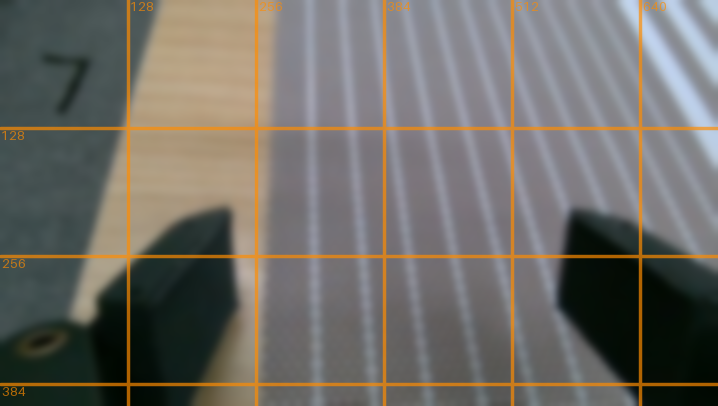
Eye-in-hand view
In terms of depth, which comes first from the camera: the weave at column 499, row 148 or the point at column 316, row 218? The point at column 316, row 218
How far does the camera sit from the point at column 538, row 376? Approx. 10.8 cm
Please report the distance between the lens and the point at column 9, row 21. Approx. 102.1 cm
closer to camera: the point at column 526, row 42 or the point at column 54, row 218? The point at column 526, row 42
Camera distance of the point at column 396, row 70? Approx. 15.8 cm
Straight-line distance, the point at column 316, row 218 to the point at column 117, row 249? Approx. 5.1 cm
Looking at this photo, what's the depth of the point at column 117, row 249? Approx. 11.2 cm
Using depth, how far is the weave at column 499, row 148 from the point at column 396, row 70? Approx. 4.5 cm
